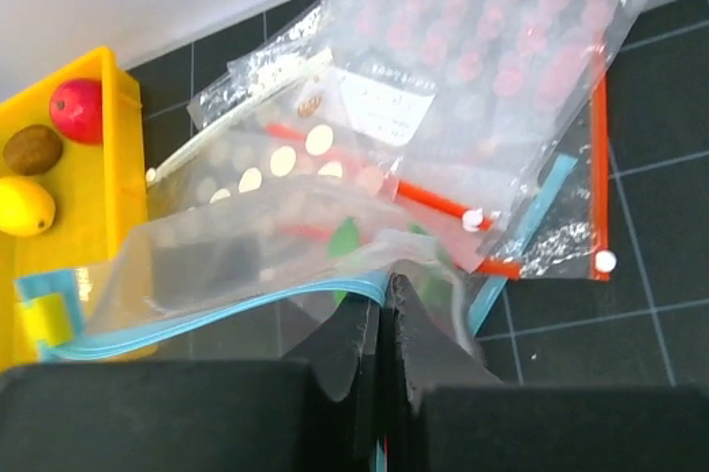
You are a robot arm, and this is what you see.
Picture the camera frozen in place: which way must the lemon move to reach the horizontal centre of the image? right
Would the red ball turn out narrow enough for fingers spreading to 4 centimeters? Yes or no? no
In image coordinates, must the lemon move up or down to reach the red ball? up
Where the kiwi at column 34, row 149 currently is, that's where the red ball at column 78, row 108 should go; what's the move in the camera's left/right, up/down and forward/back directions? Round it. 9 centimeters left / 4 centimeters down / 6 centimeters forward
